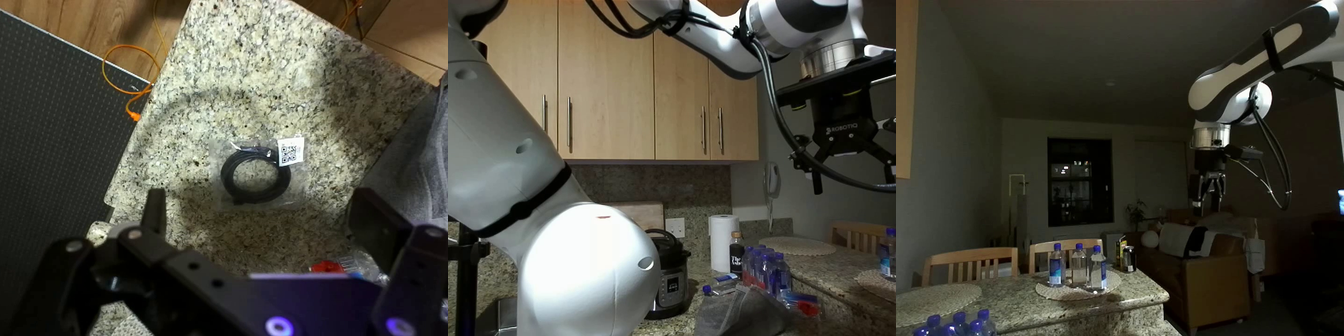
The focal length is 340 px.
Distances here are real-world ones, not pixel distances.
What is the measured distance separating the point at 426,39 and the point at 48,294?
1.20 m

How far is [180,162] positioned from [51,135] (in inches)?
45.66

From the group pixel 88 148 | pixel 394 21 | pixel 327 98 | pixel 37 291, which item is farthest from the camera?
pixel 88 148

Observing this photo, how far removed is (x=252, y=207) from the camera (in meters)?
0.72

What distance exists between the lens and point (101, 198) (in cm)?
172.4

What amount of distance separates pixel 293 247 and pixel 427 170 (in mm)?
308

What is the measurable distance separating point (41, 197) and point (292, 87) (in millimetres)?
1570

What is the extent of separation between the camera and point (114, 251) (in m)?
0.11

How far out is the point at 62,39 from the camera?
1.36m

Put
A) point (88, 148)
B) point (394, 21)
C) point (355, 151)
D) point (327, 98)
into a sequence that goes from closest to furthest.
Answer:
1. point (327, 98)
2. point (355, 151)
3. point (394, 21)
4. point (88, 148)

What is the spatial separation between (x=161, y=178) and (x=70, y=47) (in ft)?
3.31

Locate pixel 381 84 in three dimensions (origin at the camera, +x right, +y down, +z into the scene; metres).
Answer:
(0.270, -0.145, 0.616)

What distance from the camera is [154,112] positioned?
619 millimetres

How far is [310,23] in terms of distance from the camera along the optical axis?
1.814 ft

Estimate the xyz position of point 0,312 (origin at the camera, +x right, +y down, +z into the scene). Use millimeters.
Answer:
(-1466, 949, 2131)

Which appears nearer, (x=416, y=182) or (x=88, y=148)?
(x=416, y=182)

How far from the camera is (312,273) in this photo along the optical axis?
0.78 meters

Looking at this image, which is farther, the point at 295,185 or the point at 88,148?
the point at 88,148

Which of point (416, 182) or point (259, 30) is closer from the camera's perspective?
point (259, 30)

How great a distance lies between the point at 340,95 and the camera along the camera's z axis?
0.62 metres

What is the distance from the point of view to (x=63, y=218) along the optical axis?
178.2 cm

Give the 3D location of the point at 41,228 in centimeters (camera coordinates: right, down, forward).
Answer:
(-100.6, 33.7, 181.2)

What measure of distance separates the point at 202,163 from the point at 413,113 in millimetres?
391
